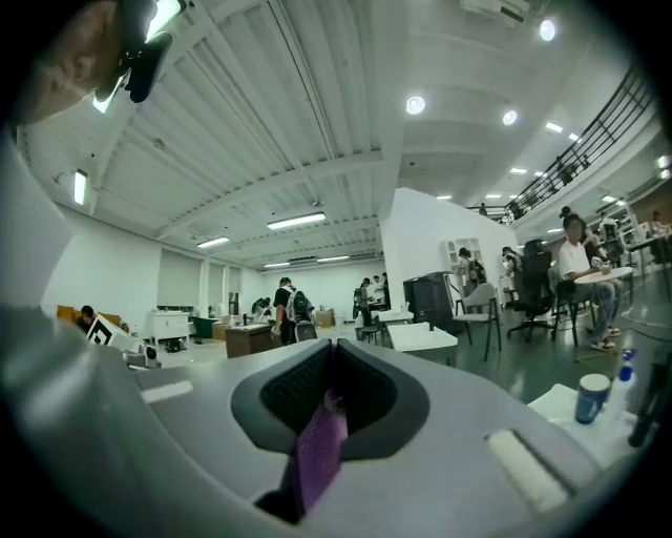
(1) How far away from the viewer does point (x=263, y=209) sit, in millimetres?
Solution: 3010 millimetres
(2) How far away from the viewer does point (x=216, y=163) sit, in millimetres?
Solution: 1694 millimetres
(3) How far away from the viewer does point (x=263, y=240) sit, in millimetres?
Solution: 4245 millimetres
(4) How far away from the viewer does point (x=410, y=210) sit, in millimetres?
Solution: 3900 millimetres
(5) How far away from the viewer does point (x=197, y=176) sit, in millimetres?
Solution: 1786 millimetres
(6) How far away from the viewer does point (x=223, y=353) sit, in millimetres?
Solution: 2743 millimetres
